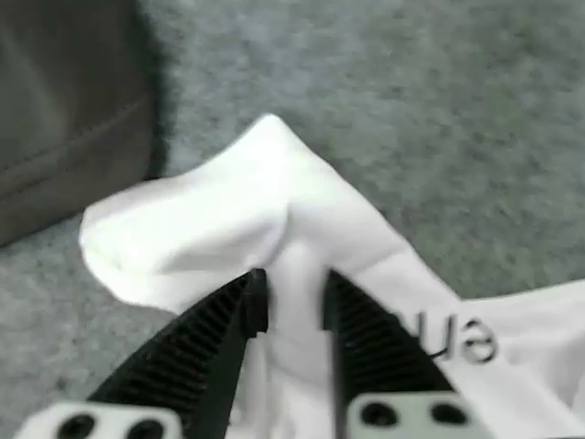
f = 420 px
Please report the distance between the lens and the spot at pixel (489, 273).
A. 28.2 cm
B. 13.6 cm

B

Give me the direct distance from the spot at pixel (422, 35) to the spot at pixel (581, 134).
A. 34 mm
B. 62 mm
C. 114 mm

B

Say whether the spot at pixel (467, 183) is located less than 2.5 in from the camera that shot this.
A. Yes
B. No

B

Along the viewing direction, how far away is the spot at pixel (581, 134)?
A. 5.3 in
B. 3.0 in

A

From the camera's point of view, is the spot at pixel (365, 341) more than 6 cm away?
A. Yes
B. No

A

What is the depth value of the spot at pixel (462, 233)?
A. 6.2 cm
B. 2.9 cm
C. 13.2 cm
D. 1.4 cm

C

